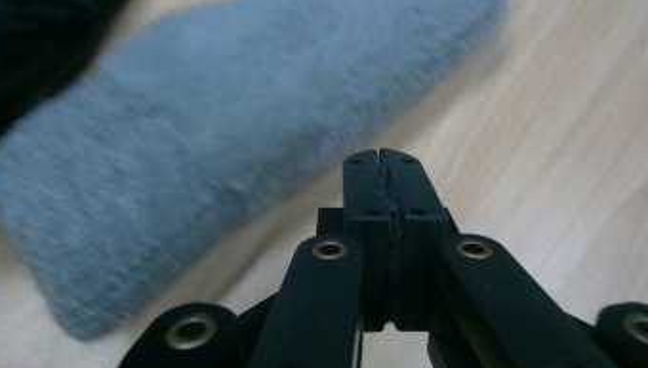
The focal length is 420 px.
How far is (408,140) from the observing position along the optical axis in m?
0.17

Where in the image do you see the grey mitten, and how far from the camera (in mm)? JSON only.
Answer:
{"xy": [233, 126], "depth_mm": 159}

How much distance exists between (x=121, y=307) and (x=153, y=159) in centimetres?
5.3

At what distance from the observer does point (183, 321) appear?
0.06 metres

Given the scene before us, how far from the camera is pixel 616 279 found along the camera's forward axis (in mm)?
149

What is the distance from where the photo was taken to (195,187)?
5.94 inches

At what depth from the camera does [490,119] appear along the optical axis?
7.04 inches

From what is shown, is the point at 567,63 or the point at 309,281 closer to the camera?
the point at 309,281

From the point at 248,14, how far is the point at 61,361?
0.489 ft

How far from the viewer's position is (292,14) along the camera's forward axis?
0.597 feet

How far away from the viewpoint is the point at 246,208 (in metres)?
0.16

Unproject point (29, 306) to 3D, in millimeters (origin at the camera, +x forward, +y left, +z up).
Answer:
(148, 101, -42)

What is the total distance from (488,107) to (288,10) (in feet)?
0.32

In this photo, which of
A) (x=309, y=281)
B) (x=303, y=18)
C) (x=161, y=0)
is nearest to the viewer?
(x=309, y=281)

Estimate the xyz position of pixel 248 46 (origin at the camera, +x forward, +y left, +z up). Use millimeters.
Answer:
(176, 31, 57)

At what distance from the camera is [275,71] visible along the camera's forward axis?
0.17 metres

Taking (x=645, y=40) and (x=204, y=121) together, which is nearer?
(x=204, y=121)

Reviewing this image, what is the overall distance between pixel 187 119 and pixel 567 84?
16.9 centimetres
